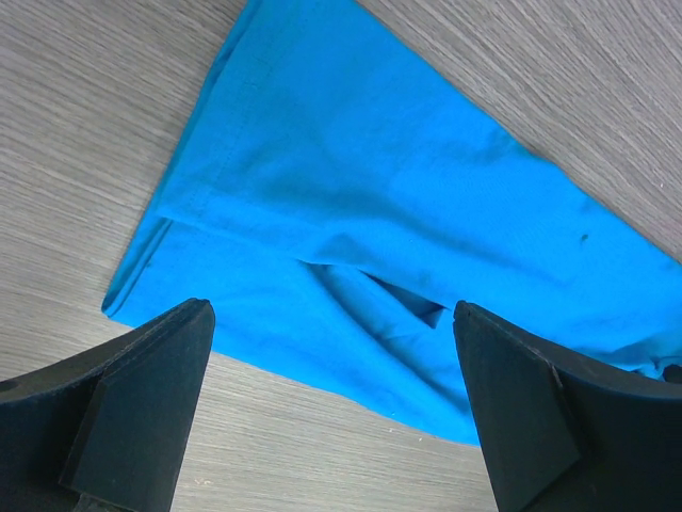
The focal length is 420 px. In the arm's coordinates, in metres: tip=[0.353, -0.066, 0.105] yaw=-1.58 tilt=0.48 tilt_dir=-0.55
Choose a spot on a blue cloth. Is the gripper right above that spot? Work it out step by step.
Blue cloth: pixel (337, 200)
Where the gripper would land: (296, 233)
Gap right in the image ≈ 0.024 m
Gap up in the image ≈ 0.012 m
Image right, in the arm's axes = (cos(yaw), sin(yaw)) = (cos(-1.58), sin(-1.58)) = (-0.009, -1.000)
Image up, in the arm's axes = (-sin(yaw), cos(yaw)) = (1.000, -0.009)
Move = gap right · image right + gap up · image up = 0.024 · (-0.009, -1.000) + 0.012 · (1.000, -0.009) = (0.012, -0.024) m
Goal = tip + move = (0.353, -0.066) + (0.012, -0.024) = (0.365, -0.090) m
Length of the move = √(0.012² + (-0.024)²) = 0.027 m
Lined up (within 0.02 m)? 0.027 ≥ 0.02, so no
